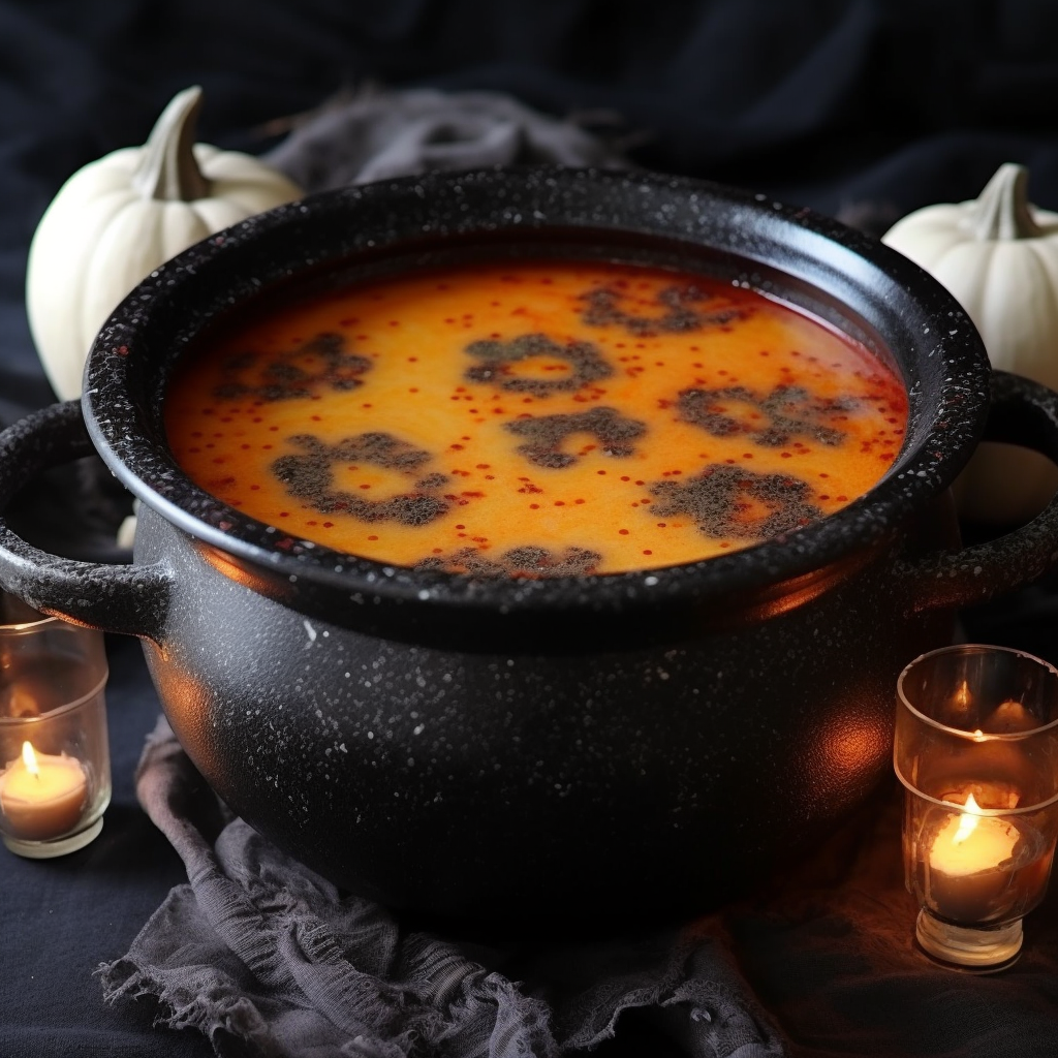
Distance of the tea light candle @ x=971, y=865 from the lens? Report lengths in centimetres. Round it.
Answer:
I'd say 68 centimeters.
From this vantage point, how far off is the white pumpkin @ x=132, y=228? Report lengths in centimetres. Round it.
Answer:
I'd say 86 centimeters.
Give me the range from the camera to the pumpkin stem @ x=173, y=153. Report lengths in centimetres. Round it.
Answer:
That's 87 centimeters.
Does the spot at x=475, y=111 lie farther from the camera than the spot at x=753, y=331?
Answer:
yes
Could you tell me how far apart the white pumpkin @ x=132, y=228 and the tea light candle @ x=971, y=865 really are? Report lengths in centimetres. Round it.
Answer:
36 centimeters
